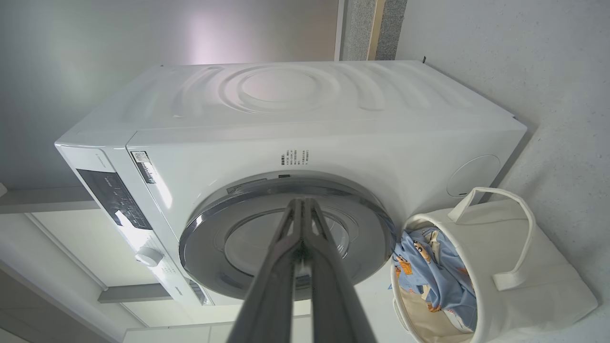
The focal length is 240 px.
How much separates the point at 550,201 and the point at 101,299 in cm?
265.3

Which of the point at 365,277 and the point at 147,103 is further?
the point at 365,277

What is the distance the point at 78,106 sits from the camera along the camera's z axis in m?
1.19

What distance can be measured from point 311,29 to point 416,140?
3.253ft

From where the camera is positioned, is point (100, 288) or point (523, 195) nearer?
point (523, 195)

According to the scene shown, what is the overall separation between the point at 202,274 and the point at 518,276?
1.951 feet

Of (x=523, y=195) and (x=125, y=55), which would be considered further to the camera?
(x=125, y=55)

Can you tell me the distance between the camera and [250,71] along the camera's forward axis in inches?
25.13

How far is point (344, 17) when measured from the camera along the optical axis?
1085 mm

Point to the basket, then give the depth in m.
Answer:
[538,286], 0.340 m

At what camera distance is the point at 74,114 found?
1215mm

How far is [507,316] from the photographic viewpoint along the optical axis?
325 mm

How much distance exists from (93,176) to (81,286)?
1984 millimetres

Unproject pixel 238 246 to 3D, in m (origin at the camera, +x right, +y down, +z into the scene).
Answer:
(-0.152, 0.180, 0.555)

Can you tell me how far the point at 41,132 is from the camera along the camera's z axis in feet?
4.12

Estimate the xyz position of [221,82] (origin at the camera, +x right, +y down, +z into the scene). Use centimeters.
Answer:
(-19.9, -21.7, 57.6)

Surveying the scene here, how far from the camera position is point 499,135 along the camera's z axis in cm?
42.4

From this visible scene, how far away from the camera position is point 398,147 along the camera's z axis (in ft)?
1.37

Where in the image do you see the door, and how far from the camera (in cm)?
(248, 248), 57.2 cm
